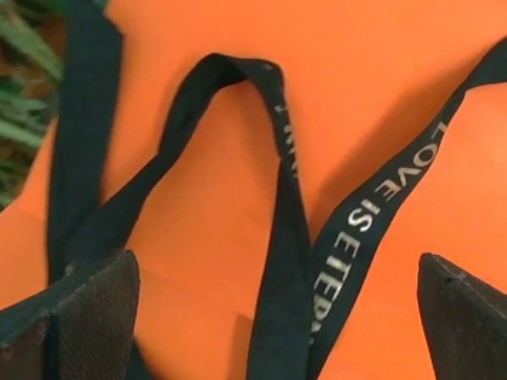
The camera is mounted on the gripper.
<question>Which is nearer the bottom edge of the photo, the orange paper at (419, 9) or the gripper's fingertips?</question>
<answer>the gripper's fingertips</answer>
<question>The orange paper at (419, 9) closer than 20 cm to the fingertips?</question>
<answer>yep</answer>
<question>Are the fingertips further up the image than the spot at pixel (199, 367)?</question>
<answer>yep</answer>
